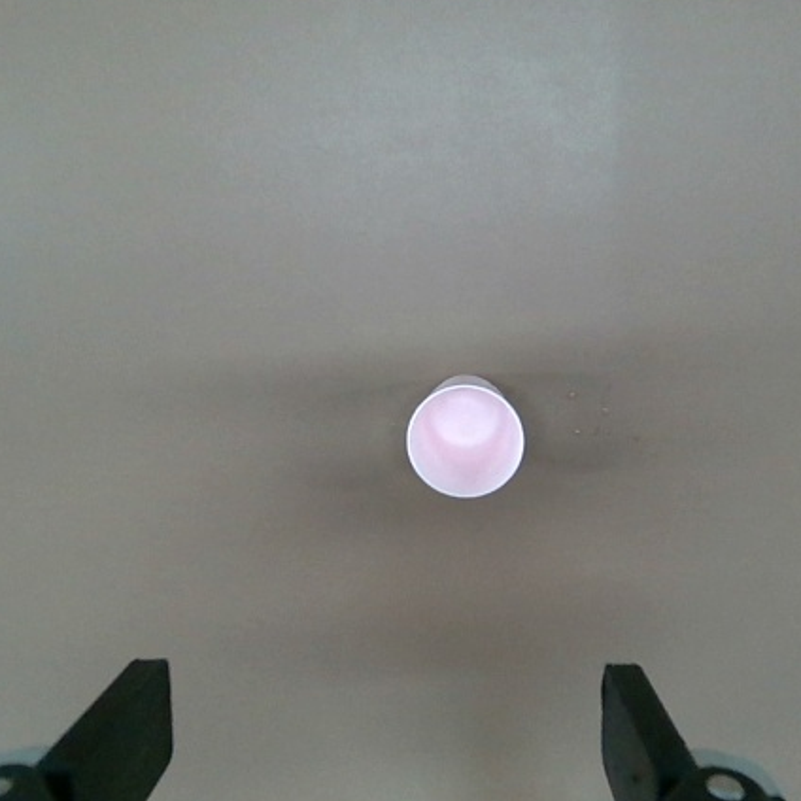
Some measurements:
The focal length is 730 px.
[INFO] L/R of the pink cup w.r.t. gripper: Right
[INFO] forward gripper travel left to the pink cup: 14.5 inches
